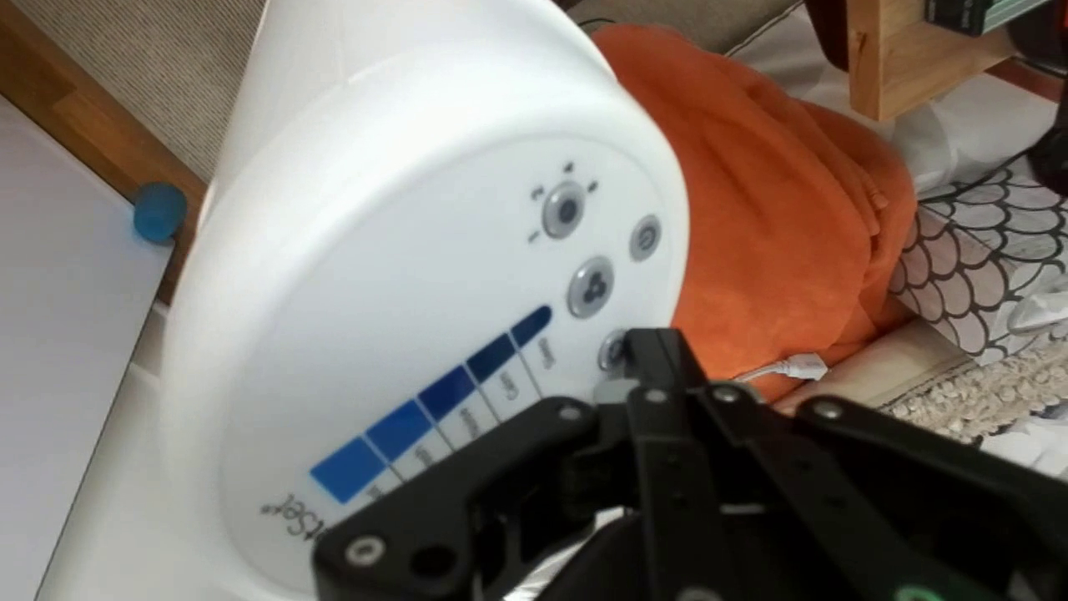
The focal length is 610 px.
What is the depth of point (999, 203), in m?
0.540
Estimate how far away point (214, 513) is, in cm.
11.5
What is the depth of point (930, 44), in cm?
36.4
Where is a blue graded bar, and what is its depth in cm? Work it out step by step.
Pixel: (354, 466)
Endpoints: (325, 489), (372, 449)
Size in the image = √((372 − 325)² + (489 − 449)²) = 62 px
Actual size ≈ 1.2 cm
Distance = focal length × actual size ÷ size in the image = 610 × 1.2 ÷ 62 = 11.8 cm
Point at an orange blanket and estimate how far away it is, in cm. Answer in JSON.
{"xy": [798, 182], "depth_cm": 50.3}
